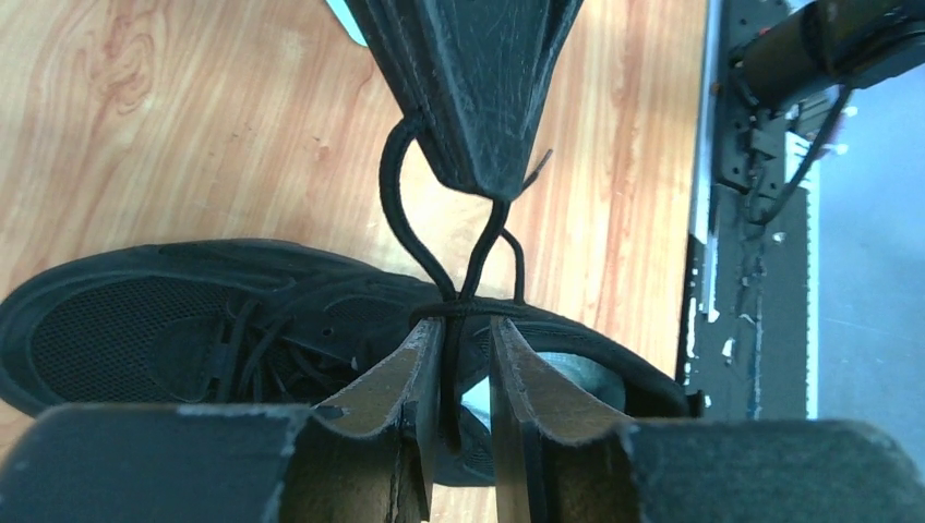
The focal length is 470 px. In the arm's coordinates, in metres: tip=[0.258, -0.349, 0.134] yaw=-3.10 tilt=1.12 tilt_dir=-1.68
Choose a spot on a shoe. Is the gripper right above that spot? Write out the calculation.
Shoe: at (223, 320)
Where the gripper would land: (401, 339)
Error right in the image ≈ -0.078 m
Error up in the image ≈ 0.001 m
Image right, in the arm's axes = (cos(yaw), sin(yaw)) = (cos(-3.10), sin(-3.10)) = (-0.999, -0.042)
Image up, in the arm's axes = (-sin(yaw), cos(yaw)) = (0.042, -0.999)
Move = error right × image right + error up × image up = -0.078 × (-0.999, -0.042) + 0.001 × (0.042, -0.999) = (0.078, 0.002) m
Goal = tip + move = (0.258, -0.349) + (0.078, 0.002) = (0.336, -0.347) m
Length of the move = √(0.078² + 0.002²) = 0.078 m
Lined up (within 0.02 m)? 0.078 ≥ 0.02, so no
